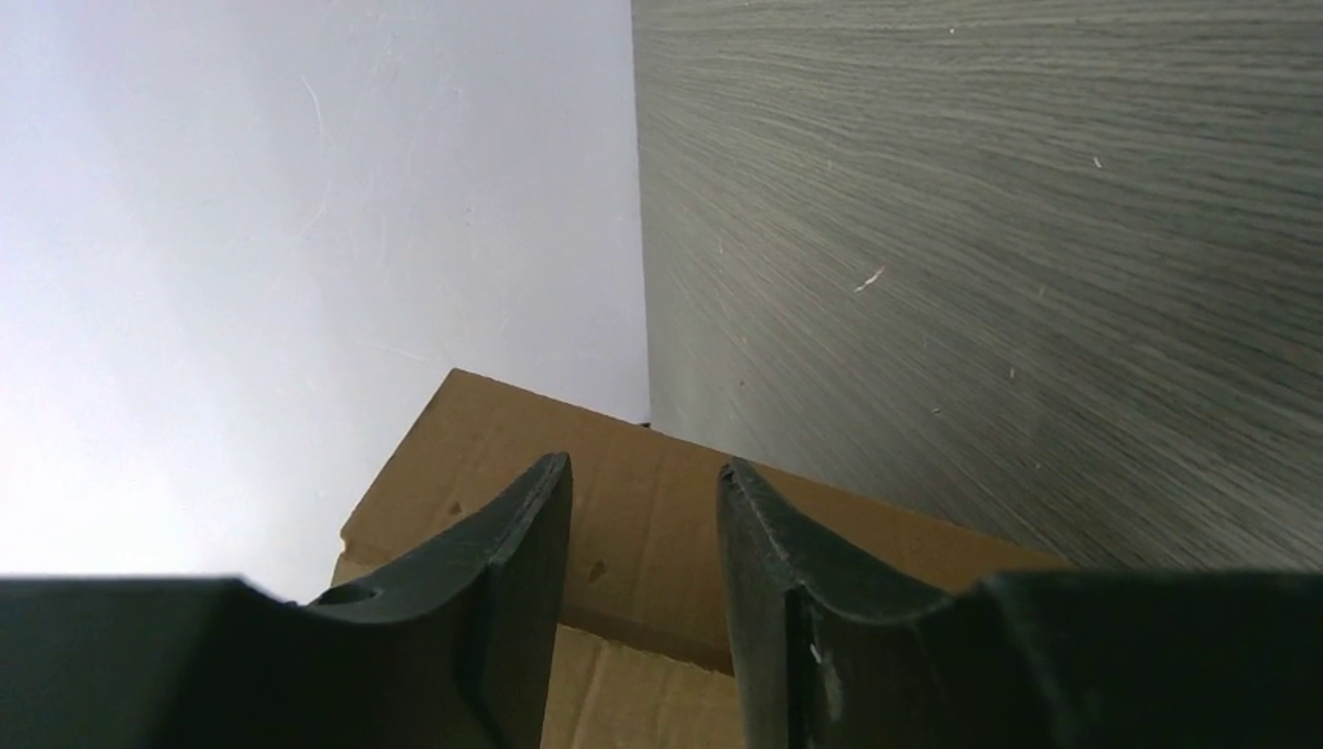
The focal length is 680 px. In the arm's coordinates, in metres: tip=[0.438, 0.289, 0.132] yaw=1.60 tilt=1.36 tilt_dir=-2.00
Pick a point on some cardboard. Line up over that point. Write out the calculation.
Cardboard: pixel (640, 670)
Spot straight below the gripper: (1082, 408)
Offset right in the image ≈ 0.023 m, after correcting for the viewing angle (in raw pixels, the point is left of the landing spot)
Offset up in the image ≈ -0.037 m
Image right, in the arm's axes = (cos(yaw), sin(yaw)) = (cos(1.60), sin(1.60)) = (-0.029, 1.000)
Image up, in the arm's axes = (-sin(yaw), cos(yaw)) = (-1.000, -0.029)
Move = offset right · image right + offset up · image up = 0.023 · (-0.029, 1.000) + (-0.037) · (-1.000, -0.029) = (0.036, 0.024) m
Target = tip + move = (0.438, 0.289) + (0.036, 0.024) = (0.474, 0.313) m
Distance to move = √(0.036² + 0.024²) = 0.043 m
Lined up to begin with (within 0.02 m)? 0.043 ≥ 0.02, so no
